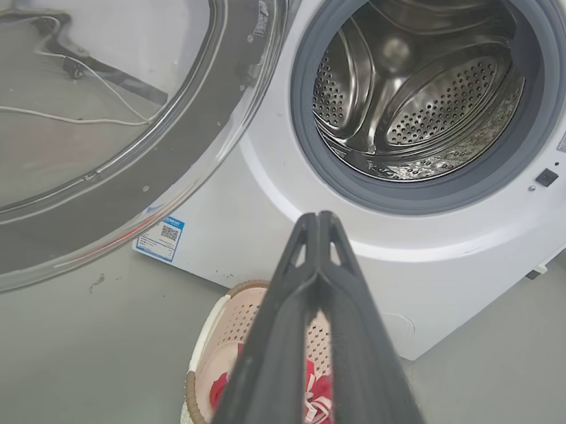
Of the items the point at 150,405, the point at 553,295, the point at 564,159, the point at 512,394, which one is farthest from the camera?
the point at 553,295

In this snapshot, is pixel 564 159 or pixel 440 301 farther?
pixel 440 301

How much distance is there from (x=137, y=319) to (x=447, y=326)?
551 millimetres

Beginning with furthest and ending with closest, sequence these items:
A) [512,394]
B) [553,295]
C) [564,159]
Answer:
[553,295] → [512,394] → [564,159]

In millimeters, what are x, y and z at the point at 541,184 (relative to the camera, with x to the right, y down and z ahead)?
(366, -39, 433)

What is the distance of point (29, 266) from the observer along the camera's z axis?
26.9 cm

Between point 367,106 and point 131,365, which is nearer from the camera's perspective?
point 131,365

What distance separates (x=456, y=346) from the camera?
0.82 meters

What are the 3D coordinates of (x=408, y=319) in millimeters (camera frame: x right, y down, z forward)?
(235, 203, 618)

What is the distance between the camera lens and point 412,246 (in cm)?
53.4

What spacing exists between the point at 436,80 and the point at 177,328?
752 mm

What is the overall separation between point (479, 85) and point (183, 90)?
2.376 feet

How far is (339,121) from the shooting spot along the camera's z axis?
0.83 metres

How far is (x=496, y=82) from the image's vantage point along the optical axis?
709 mm

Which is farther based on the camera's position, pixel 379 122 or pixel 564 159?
pixel 379 122

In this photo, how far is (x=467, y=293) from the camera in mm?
551

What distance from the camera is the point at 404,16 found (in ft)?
2.18

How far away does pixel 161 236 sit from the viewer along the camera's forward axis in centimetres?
61.3

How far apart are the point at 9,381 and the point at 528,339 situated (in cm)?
121.0

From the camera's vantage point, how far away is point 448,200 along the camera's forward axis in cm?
48.1

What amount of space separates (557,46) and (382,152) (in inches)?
20.91

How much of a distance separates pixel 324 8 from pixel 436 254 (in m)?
0.39

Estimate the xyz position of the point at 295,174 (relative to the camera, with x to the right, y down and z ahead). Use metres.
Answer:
(0.019, -0.056, 0.509)
